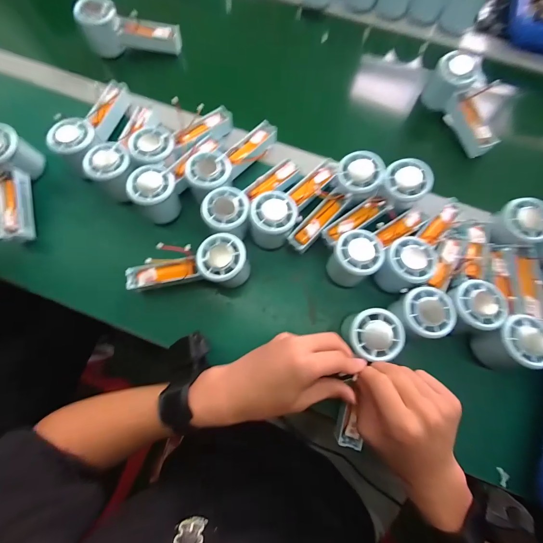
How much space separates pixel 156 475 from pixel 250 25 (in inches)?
30.35

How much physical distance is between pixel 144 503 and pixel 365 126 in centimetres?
69.8

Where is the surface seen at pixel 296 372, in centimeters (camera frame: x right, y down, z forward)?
(2.2, 8.9, 25.1)

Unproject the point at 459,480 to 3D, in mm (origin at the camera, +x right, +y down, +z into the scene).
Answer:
(182, 202, 277)

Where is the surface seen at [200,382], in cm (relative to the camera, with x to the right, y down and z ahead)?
(-7.2, 11.3, 28.9)

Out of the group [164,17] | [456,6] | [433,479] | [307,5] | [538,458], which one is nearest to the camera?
[433,479]

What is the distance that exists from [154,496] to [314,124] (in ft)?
2.249

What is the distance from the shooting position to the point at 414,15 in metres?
0.521

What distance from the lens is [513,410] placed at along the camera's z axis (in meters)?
0.330

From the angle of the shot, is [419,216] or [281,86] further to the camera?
[281,86]

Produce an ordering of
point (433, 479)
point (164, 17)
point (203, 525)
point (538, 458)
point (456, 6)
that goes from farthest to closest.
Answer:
1. point (164, 17)
2. point (456, 6)
3. point (538, 458)
4. point (433, 479)
5. point (203, 525)

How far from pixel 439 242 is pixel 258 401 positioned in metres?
0.294

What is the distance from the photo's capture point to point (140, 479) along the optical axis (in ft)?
0.924

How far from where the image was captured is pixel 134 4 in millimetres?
743

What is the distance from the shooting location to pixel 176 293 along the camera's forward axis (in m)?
0.385

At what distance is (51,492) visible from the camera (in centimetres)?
22.6

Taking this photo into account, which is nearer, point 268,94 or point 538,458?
point 538,458

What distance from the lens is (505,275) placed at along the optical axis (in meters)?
0.356

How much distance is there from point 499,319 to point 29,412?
63.4 centimetres

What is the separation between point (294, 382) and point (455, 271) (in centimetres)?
24.9

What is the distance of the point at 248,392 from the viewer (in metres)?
0.262

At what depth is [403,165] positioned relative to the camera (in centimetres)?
36.6

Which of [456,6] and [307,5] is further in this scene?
[307,5]
